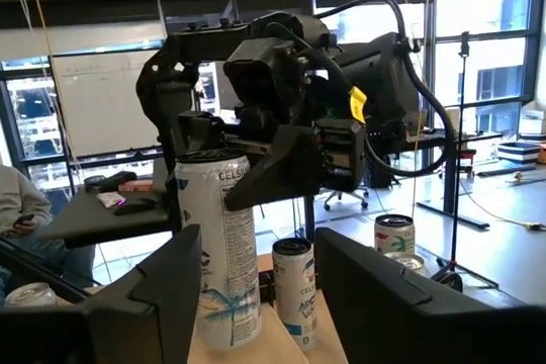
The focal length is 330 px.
Sideways, where's the silver can at x=394, y=229 compared to the fingertips? A rough figure will do. -> 225 mm to the right
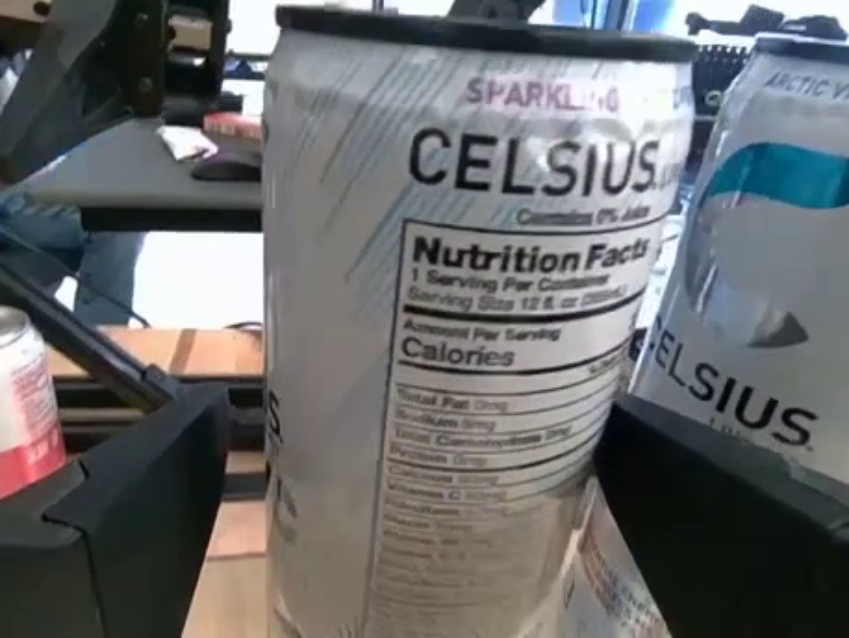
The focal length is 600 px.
Sideways, where's the tall white canned beverage at x=796, y=349 compared to the fingertips? A rough figure will do. -> 53 mm to the right
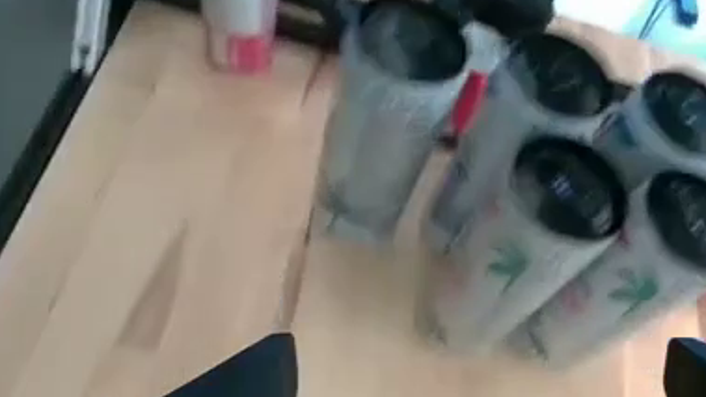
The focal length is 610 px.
Sideways, where's the white cylindrical can at x=550, y=95 compared to the fingertips? A rough figure will do. -> 39 mm to the right
